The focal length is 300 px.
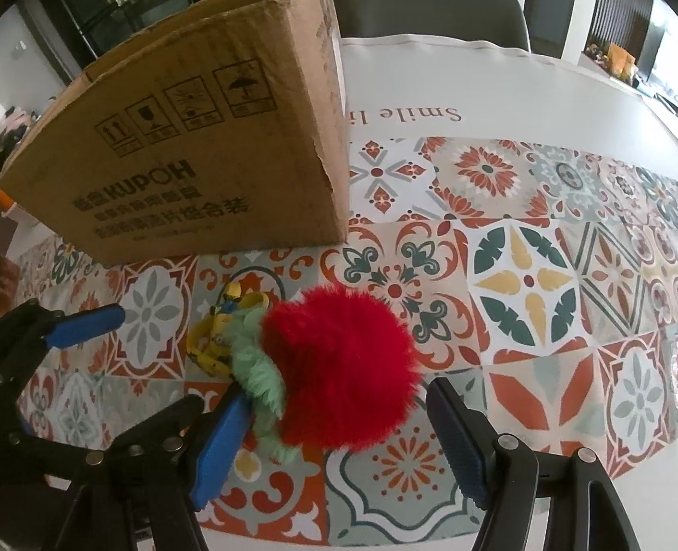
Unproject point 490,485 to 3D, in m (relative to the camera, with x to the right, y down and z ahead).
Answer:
(0.040, 0.054, 0.056)

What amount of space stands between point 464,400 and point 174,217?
0.198 m

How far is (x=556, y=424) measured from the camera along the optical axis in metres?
0.124

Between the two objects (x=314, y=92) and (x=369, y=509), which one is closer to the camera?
(x=314, y=92)

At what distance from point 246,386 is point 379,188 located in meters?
0.166

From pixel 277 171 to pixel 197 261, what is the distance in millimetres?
117

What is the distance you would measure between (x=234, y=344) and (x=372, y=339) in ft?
0.229

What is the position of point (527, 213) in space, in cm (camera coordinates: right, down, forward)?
(14.2, -5.0, 18.8)

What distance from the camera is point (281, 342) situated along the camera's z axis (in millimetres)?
105

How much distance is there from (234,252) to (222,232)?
3.0 cm

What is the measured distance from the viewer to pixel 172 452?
0.065 m

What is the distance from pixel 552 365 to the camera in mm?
140

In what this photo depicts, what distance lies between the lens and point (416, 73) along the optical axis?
0.951ft

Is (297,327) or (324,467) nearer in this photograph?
(297,327)

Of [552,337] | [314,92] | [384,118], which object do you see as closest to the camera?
[314,92]

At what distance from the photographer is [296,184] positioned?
13.6 centimetres

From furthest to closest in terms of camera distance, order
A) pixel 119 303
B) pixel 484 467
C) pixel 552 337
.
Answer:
pixel 119 303
pixel 552 337
pixel 484 467

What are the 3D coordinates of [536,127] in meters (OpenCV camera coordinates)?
(0.205, -0.162, 0.232)

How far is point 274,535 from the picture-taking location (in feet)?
0.389

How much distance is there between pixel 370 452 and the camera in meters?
0.137

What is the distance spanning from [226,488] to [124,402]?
0.347 feet

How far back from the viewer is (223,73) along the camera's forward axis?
0.078 metres

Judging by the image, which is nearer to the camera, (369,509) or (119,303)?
(369,509)
